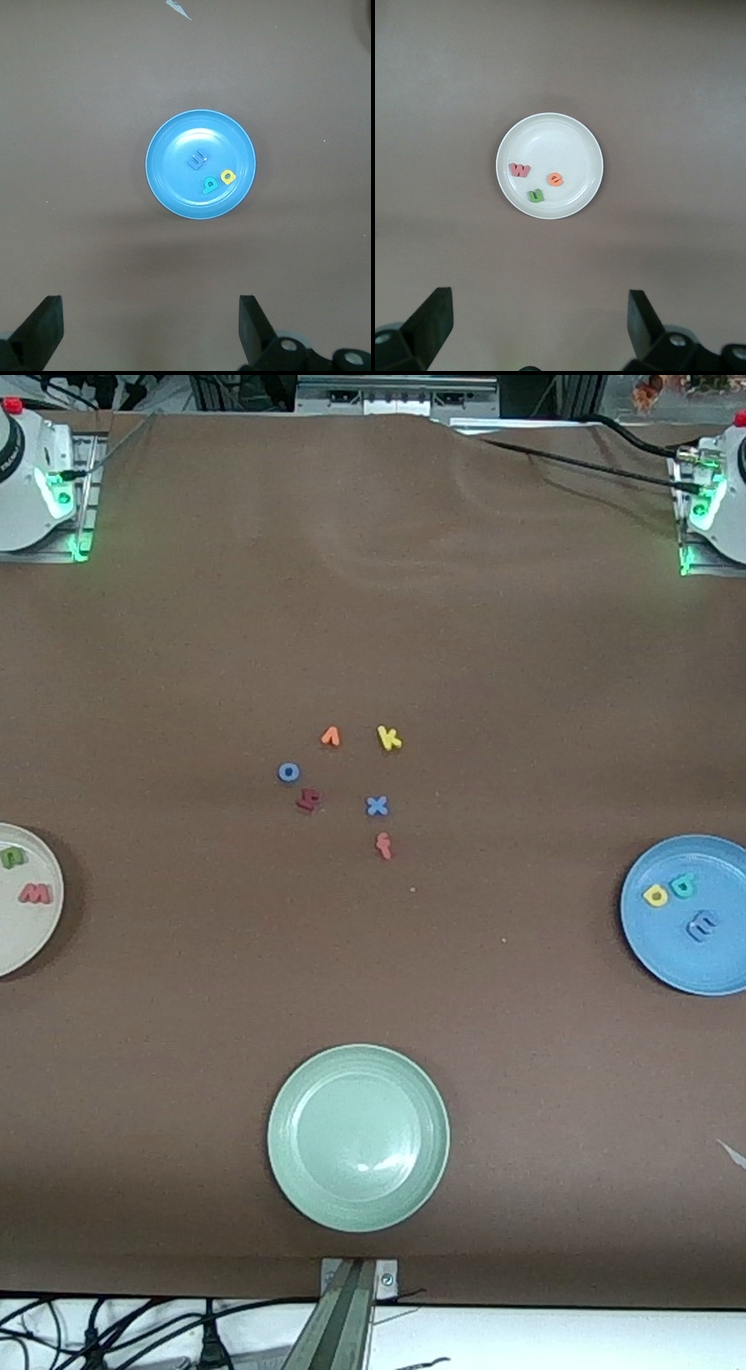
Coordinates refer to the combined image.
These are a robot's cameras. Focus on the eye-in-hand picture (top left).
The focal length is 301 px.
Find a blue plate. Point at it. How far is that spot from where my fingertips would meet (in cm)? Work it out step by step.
Where the fingertips would meet: at (152, 302), depth ≈ 16.4 cm
Blue plate: at (172, 194), depth ≈ 56.1 cm
Forward = object depth − fingertip depth = 56.1 − 16.4 = 39.7 cm
Right of the fingertips ≈ 1.4 cm
Down from the fingertips ≈ -5.2 cm
Straight-line distance = √(forward² + right² + down²) = √(39.7² + 1.4² + (-5.2)²) = 40.1 cm
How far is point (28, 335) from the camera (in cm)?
11.5
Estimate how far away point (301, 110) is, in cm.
54.4
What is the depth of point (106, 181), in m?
0.572
